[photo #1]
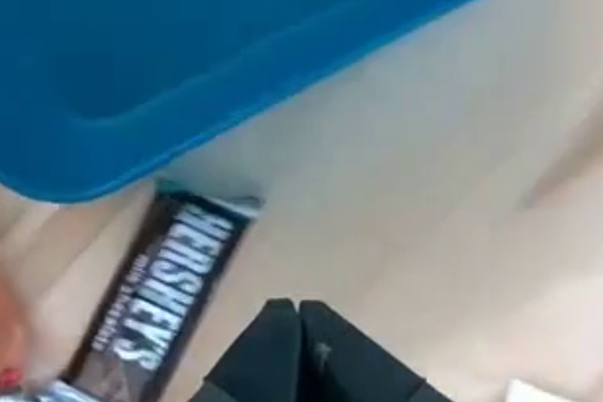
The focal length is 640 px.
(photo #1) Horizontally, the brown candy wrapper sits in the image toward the left.
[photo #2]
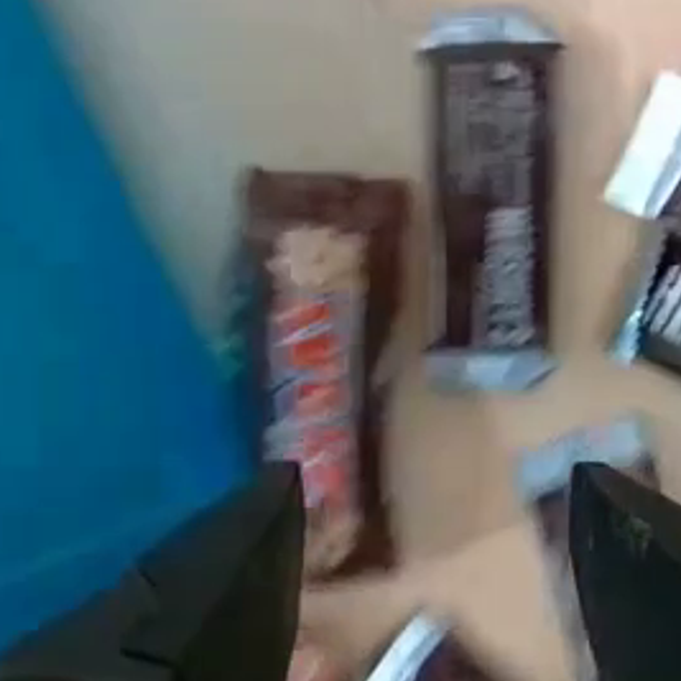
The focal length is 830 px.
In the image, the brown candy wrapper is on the right.
